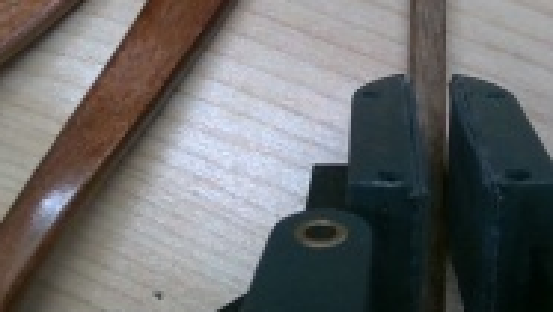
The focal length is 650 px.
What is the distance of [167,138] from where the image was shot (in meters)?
0.122

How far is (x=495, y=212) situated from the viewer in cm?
7.2

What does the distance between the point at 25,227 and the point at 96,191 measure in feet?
0.038

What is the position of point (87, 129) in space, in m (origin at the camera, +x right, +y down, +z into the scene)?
(-0.031, -0.005, 0.114)

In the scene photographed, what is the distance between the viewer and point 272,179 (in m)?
0.117

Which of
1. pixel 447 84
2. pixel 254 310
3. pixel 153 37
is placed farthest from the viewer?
pixel 153 37

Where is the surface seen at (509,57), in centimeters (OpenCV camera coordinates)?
(4.5, -1.9, 11.9)

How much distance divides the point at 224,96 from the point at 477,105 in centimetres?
5.2

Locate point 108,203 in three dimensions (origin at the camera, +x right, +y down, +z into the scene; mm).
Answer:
(-29, 8, 119)

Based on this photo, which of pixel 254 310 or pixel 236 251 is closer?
pixel 254 310

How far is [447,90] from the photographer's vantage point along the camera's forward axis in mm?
98

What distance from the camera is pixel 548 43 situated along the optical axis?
0.119 m

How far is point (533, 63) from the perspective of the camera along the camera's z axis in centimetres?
11.8

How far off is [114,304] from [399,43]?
6.8 cm

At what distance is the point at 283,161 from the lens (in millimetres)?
118

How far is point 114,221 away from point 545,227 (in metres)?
0.074

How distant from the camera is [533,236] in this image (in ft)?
0.238

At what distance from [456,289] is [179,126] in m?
0.059

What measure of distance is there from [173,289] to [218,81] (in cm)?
3.8

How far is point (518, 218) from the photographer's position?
2.83 inches

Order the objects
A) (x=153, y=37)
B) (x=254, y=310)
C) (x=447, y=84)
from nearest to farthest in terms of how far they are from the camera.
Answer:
(x=254, y=310) < (x=447, y=84) < (x=153, y=37)

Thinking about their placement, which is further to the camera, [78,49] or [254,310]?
[78,49]
